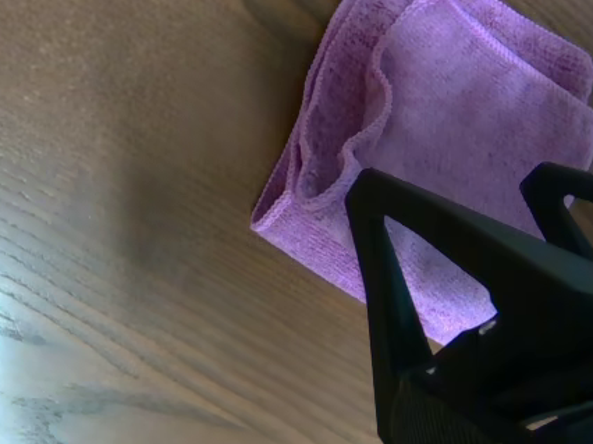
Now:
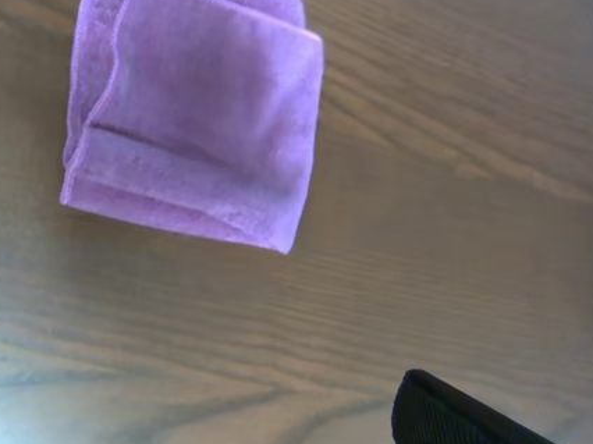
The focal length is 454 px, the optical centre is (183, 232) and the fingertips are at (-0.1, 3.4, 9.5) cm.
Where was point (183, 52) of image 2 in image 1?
[437, 99]
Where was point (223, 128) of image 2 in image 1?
[457, 197]
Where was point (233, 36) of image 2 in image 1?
[499, 95]
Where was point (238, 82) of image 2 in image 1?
[485, 151]
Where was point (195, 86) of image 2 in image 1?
[438, 142]
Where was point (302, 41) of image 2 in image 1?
[581, 120]
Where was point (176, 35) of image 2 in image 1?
[437, 78]
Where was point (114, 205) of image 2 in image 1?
[311, 252]
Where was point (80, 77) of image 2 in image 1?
[319, 99]
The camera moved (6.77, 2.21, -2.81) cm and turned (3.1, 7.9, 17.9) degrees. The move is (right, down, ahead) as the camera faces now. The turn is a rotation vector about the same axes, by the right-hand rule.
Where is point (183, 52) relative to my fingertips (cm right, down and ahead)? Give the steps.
In image 1: (437, 99)
Lens distortion: small
With the camera's turn undone = (437, 99) rotated by (-3.1, -7.9, -17.9) degrees = (313, 75)
Disparity in x = 313 - 183 = 130 px
Pixels from centre = 313 - 183 = 130 px
Depth = (focal length × move right - pixels from centre × move ahead) / disparity = (454 × 6.77 - 130 × (-2.81)) / 130 = (3073.58 - (-365.3)) / 130 = 3438.88 / 130 = 26.5 cm
Right of the camera = (x - centre x) × depth / focal length = (183 - 183) × 26.5 / 454 = 0.0 cm
Down from the camera = (y - centre y) × depth / focal length = (52 - 232) × 26.5 / 454 = -10.5 cm
Offset = (right, down, depth) - fingertips = (0.0, -10.5, 26.5) - (-0.1, 3.4, 9.5) = (0.1, -13.9, 17.0) cm
Would the fingertips close on that exact spot? no
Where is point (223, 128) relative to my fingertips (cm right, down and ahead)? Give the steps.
In image 1: (457, 197)
Lens distortion: small
With the camera's turn undone = (457, 197) rotated by (-3.1, -7.9, -17.9) degrees = (359, 156)
Disparity in x = 359 - 223 = 136 px
Pixels from centre = 359 - 183 = 176 px
Depth = (focal length × move right - pixels from centre × move ahead) / disparity = (454 × 6.77 - 176 × (-2.81)) / 136 = (3073.58 - (-494.56)) / 136 = 3568.14 / 136 = 26.2 cm
Right of the camera = (x - centre x) × depth / focal length = (223 - 183) × 26.2 / 454 = 2.3 cm
Down from the camera = (y - centre y) × depth / focal length = (128 - 232) × 26.2 / 454 = -6.0 cm
Offset = (right, down, depth) - fingertips = (2.3, -6.0, 26.2) - (-0.1, 3.4, 9.5) = (2.4, -9.4, 16.7) cm
Would the fingertips close on that exact spot? no
